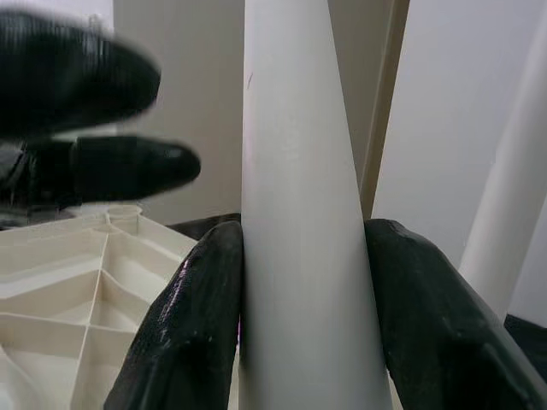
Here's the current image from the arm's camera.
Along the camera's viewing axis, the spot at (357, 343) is 73 millimeters out.
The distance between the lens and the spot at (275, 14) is 102 millimeters.
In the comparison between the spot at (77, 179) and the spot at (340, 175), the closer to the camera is the spot at (340, 175).
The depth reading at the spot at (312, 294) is 75 millimeters.
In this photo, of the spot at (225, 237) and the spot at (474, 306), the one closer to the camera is the spot at (474, 306).
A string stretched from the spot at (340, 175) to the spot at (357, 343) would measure 39 millimeters.
